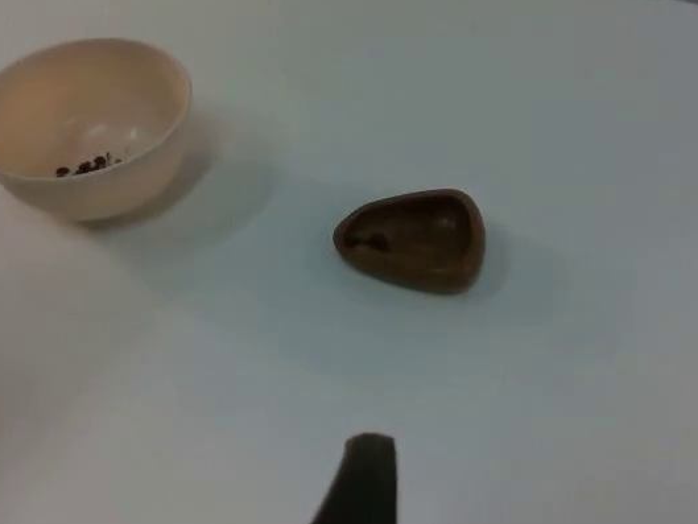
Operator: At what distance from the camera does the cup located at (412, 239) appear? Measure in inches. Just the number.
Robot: 20.4
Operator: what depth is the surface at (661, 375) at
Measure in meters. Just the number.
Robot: 0.449
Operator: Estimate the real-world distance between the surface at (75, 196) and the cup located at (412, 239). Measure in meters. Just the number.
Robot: 0.210
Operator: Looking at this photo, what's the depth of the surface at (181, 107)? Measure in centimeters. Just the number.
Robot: 54.7
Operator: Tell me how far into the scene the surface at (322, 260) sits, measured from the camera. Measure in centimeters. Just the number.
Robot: 52.1
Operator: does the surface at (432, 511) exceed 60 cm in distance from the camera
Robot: no
